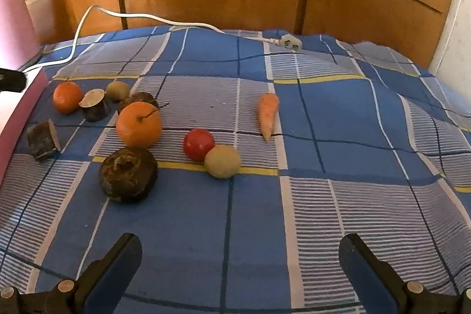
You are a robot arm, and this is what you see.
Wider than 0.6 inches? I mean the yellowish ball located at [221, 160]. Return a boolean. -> True
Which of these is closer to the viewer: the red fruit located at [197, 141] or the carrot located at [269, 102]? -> The red fruit
